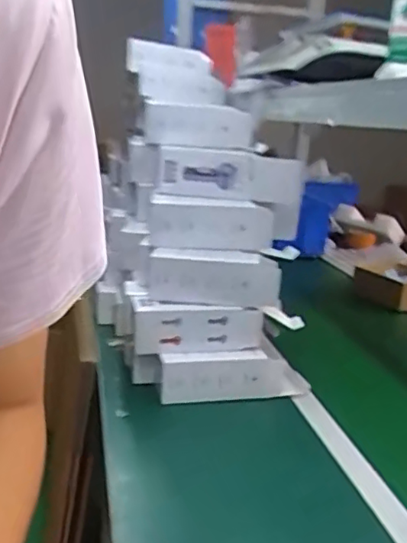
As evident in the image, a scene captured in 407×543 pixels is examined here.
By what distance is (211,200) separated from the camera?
969mm

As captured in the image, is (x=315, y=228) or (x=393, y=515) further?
(x=315, y=228)

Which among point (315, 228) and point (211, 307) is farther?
point (315, 228)

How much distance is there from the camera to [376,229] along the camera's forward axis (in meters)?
1.999

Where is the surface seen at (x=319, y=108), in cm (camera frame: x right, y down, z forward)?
(20.1, -27.8, 110.7)

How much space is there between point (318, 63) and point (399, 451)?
27.04 inches

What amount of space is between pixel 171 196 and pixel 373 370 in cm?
51.2

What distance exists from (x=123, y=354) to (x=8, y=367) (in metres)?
0.691

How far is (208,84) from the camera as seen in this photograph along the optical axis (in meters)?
1.325

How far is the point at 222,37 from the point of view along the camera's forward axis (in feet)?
6.138

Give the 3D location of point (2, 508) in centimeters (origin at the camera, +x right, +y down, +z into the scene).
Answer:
(-11.7, 13.8, 33.7)

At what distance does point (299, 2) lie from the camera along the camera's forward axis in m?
1.893

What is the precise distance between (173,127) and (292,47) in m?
0.277

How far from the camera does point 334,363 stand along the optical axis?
4.052 feet

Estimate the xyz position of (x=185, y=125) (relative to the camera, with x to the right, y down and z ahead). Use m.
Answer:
(-0.033, -0.261, 1.154)

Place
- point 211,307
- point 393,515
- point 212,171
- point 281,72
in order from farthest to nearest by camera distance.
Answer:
1. point 281,72
2. point 212,171
3. point 211,307
4. point 393,515

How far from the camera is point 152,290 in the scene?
2.988 ft

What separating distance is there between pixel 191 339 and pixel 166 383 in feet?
0.248

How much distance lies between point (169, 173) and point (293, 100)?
309 millimetres

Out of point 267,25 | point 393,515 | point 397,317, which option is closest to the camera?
point 393,515

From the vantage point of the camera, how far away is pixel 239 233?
963 millimetres

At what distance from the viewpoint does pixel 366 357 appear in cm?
119.3

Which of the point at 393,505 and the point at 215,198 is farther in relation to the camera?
the point at 215,198
